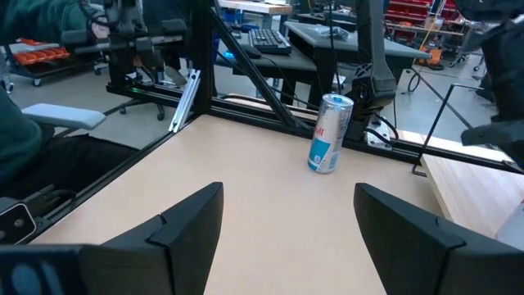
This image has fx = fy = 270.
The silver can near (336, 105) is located 37.0 centimeters from the end effector's fingertips.
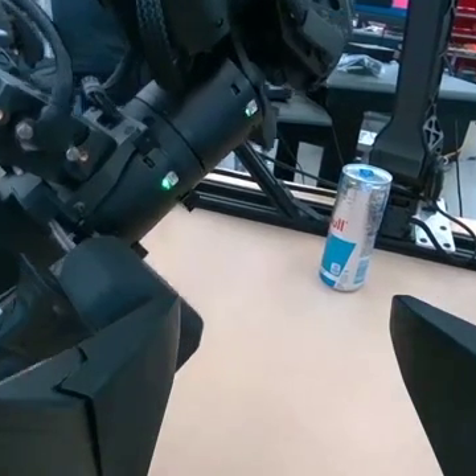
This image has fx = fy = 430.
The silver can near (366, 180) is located 37.0 centimeters from the end effector's fingertips.
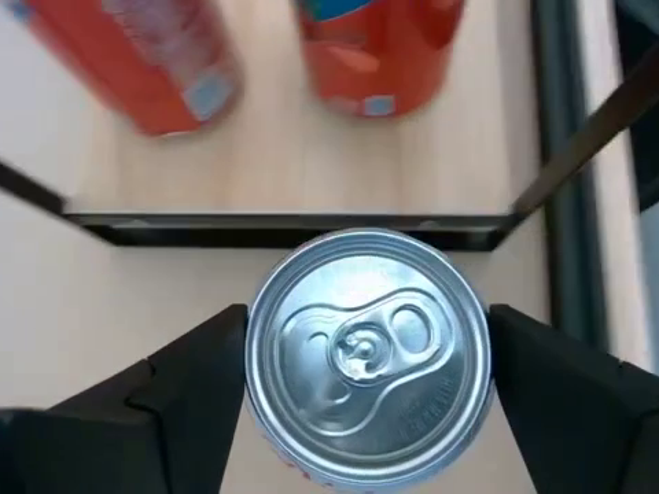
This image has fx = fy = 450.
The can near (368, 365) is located 1.6 centimeters from the end effector's fingertips.
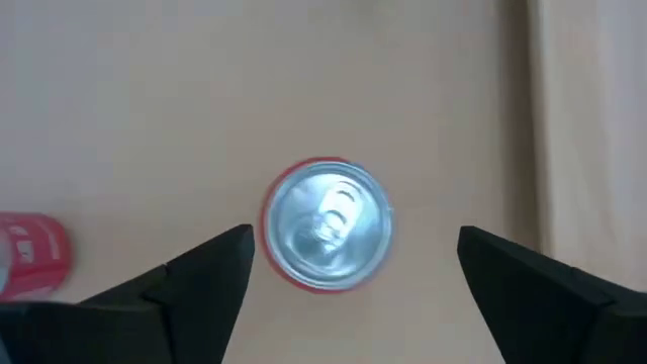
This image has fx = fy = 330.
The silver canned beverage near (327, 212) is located 3.8 centimeters from the end effector's fingertips.
